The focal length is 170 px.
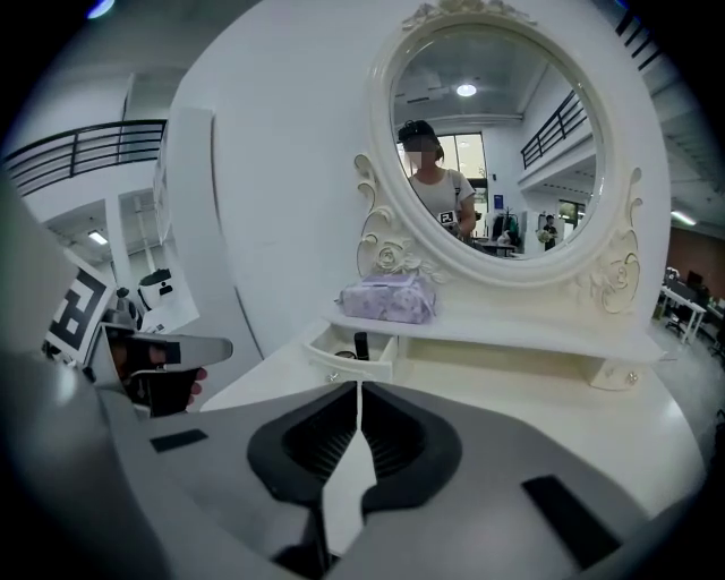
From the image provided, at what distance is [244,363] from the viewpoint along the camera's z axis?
0.906 m

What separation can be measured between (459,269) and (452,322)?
0.103m

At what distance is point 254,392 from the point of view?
27.3cm

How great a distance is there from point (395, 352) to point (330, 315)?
151 mm

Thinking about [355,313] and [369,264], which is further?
[369,264]

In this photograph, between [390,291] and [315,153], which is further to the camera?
[315,153]

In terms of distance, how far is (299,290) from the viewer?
592mm

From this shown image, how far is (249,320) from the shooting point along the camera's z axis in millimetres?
920

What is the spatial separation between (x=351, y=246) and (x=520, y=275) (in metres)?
0.379

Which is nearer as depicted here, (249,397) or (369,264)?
(249,397)

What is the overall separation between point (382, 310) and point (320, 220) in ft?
1.068

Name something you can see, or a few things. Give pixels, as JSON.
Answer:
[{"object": "mirror", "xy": [499, 148]}]

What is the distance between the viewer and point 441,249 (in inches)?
11.76

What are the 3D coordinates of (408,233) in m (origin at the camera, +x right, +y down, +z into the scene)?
(0.093, -0.127, 0.327)

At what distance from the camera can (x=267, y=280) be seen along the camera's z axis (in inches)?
26.35

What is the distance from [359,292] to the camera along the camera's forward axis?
0.297m

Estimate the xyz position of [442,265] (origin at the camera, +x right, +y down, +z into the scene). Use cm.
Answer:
(15.8, -6.2, 31.8)

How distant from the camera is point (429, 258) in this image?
32.8cm
